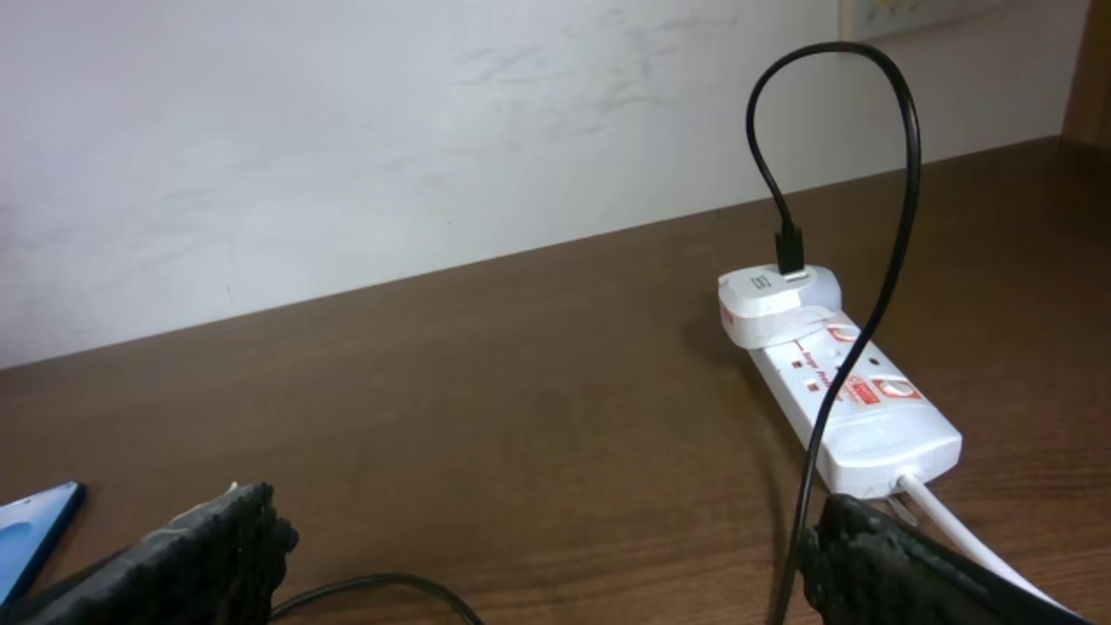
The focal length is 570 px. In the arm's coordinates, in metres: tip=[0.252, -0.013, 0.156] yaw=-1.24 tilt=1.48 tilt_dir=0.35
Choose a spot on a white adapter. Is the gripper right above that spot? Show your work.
White adapter: pixel (776, 309)
Spot straight below the gripper: below the image
Error right in the image ≈ 0.114 m
Error up in the image ≈ 0.237 m
Image right, in the arm's axes = (cos(yaw), sin(yaw)) = (cos(-1.24), sin(-1.24)) = (0.325, -0.946)
Image up, in the arm's axes = (-sin(yaw), cos(yaw)) = (0.946, 0.325)
Move = error right · image right + error up · image up = 0.114 · (0.325, -0.946) + 0.237 · (0.946, 0.325) = (0.261, -0.031) m
Goal = tip + move = (0.252, -0.013) + (0.261, -0.031) = (0.513, -0.044) m
Distance to move = √(0.261² + (-0.031)²) = 0.263 m
Lined up (within 0.02 m)? 0.263 ≥ 0.02, so no
